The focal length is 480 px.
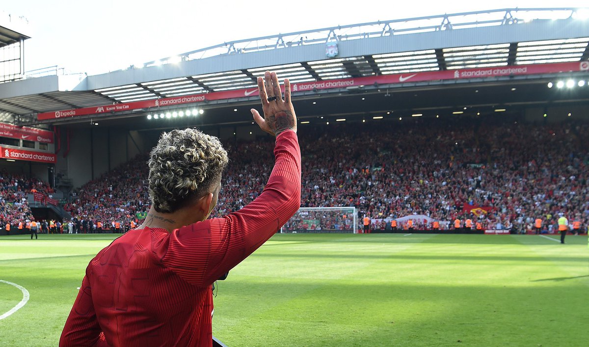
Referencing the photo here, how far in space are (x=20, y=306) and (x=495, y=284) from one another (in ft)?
29.6

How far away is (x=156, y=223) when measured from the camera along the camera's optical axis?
1836mm

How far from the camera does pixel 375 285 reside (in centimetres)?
1005

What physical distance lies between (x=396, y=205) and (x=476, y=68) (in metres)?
11.7

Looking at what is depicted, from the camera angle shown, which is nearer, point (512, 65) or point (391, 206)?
point (512, 65)

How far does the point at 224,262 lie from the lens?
1.66 meters

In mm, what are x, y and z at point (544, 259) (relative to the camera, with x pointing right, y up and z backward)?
(7616, -2631, -14766)

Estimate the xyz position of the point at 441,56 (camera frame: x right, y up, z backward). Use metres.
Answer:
(9.21, 7.35, -30.36)

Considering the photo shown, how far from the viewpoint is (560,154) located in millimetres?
37375

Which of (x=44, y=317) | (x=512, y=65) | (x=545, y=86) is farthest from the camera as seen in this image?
(x=545, y=86)

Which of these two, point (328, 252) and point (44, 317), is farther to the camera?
point (328, 252)

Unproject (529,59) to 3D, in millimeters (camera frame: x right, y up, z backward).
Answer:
(15193, 7351, -31297)

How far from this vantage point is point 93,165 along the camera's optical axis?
51750mm

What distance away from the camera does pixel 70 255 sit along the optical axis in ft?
58.4

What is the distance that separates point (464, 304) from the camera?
8.04 m

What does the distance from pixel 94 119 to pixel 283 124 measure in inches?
1711

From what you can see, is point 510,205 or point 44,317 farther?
point 510,205

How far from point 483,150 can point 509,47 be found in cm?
1268

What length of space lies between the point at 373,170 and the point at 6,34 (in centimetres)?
3288

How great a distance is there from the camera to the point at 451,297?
8.69 meters

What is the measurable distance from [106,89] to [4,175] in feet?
50.8

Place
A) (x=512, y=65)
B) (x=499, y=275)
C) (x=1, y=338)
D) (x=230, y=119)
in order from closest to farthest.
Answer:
(x=1, y=338) < (x=499, y=275) < (x=512, y=65) < (x=230, y=119)

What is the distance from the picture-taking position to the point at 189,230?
1.68m
